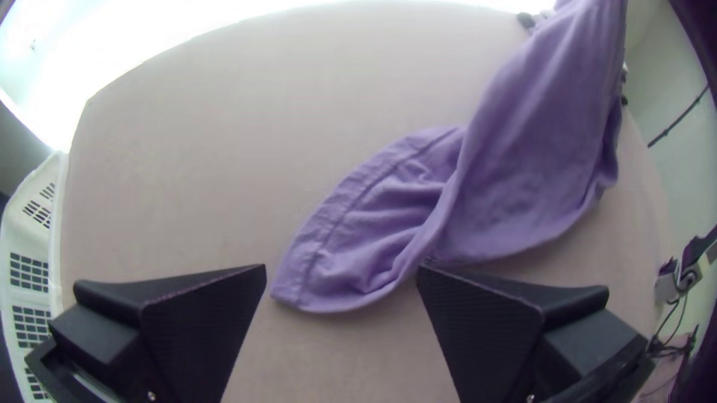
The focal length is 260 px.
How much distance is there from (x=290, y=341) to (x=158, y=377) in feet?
0.47

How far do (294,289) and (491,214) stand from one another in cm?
16.1

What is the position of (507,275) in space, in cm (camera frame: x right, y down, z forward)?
(14.5, 6.0, 18.5)

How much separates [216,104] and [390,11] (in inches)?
11.62

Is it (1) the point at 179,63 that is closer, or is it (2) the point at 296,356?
(2) the point at 296,356

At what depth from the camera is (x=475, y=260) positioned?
17.2 centimetres

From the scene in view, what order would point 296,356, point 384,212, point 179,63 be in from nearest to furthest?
point 296,356 < point 384,212 < point 179,63

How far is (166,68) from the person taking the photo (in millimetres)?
270

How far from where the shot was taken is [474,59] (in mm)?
276

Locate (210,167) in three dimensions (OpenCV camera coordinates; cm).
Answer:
(-12.0, -3.6, 21.4)

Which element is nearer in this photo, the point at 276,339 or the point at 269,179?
the point at 276,339

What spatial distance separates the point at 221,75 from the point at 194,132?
8.7 cm

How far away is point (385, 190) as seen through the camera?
0.20m

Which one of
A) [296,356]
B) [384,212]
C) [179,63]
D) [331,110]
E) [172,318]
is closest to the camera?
[172,318]

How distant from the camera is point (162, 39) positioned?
0.35 meters

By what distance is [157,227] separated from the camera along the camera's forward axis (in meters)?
0.19

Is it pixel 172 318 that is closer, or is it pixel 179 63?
pixel 172 318

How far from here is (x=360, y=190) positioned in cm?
20.4

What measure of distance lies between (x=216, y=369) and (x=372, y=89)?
26.3cm

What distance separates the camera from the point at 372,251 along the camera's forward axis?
0.615 feet

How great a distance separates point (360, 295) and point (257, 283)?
9.8 cm

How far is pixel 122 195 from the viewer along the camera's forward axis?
20.4cm

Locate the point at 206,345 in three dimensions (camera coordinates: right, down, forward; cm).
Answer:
(-4.0, 4.2, 6.1)
